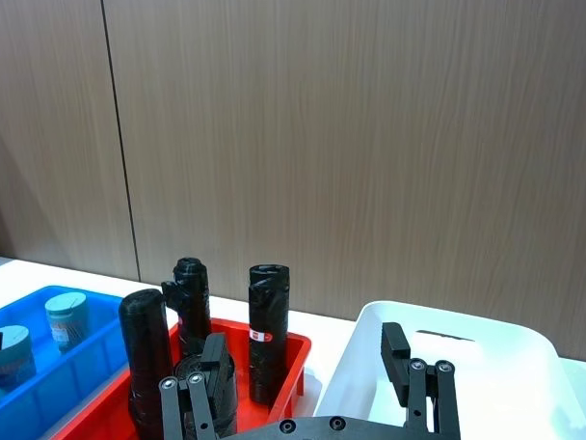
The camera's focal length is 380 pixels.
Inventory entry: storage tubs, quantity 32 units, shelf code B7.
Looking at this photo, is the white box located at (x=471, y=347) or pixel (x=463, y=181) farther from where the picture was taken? That would be pixel (x=463, y=181).
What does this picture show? A black robotic gripper is in front of a white table holding blue, red and white bins, with several black-wrapped cylindrical objects in the red one and jar-like containers in the blue one.
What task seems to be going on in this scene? A gripper appears to be sorting or moving items between bins.
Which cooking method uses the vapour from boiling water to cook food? Steaming
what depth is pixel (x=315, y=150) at It's roughly 0.569 meters from the lens.
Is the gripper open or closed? Open
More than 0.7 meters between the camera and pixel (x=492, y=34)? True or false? false
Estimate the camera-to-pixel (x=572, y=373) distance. Somewhere near 0.513 meters.
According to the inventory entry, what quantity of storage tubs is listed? 32 units
